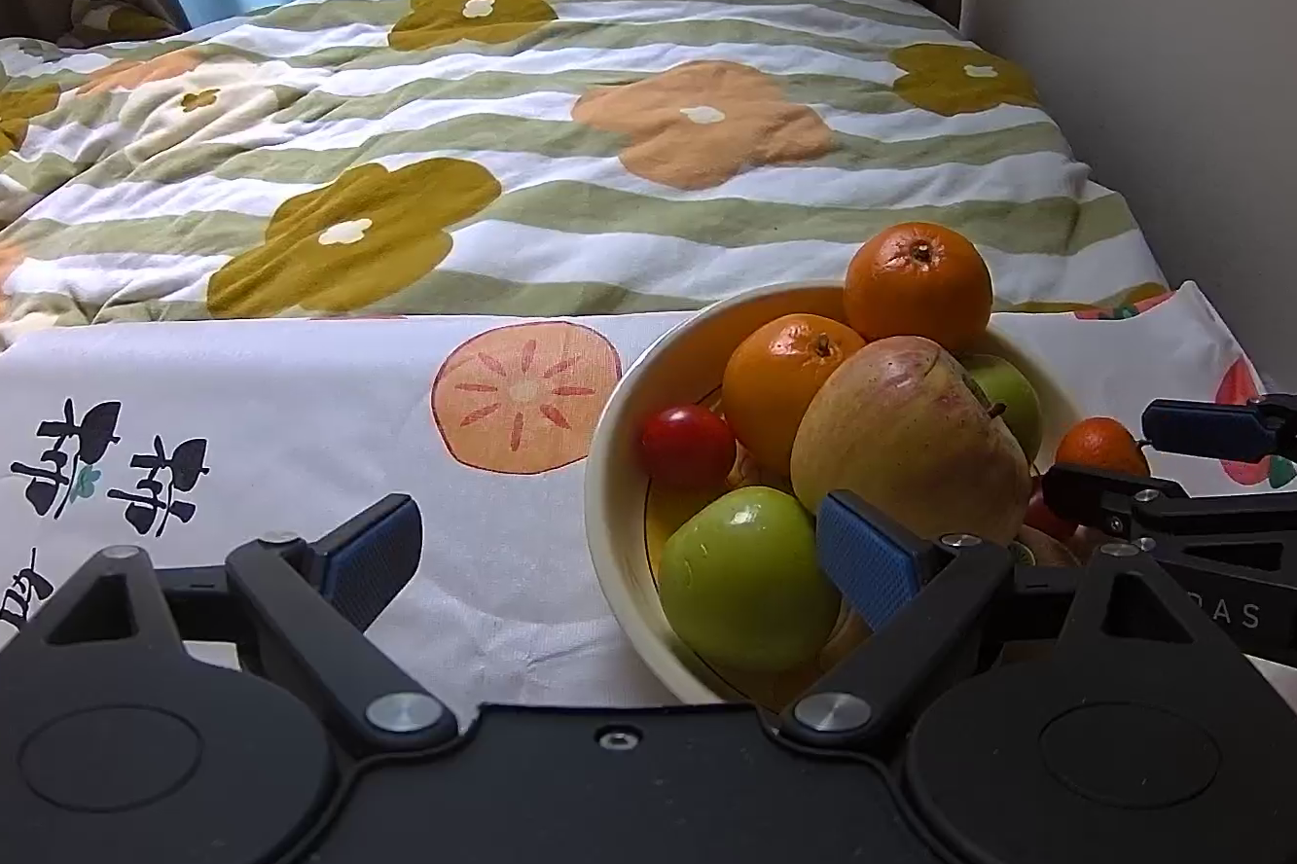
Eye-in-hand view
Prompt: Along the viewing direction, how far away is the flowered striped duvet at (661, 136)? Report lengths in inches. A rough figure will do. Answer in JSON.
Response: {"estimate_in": 30}

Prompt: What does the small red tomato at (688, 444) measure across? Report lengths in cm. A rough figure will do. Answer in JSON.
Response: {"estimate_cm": 3}

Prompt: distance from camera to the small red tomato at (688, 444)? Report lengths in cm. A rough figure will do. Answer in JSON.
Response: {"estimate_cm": 25}

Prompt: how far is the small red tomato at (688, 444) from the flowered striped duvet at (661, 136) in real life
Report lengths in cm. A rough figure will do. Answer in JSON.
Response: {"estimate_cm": 58}

